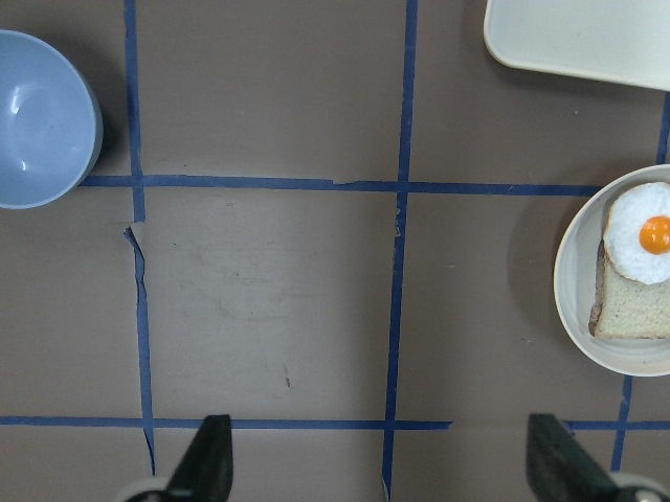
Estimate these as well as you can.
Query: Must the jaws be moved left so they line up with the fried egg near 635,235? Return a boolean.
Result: False
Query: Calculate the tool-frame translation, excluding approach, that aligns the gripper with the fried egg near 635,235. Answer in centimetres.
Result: right: 25.2, up: 4.2
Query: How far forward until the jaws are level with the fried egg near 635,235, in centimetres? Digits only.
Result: 28.2
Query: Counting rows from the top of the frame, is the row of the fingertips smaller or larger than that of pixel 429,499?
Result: Smaller
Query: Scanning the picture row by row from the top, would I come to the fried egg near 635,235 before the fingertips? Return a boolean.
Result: True
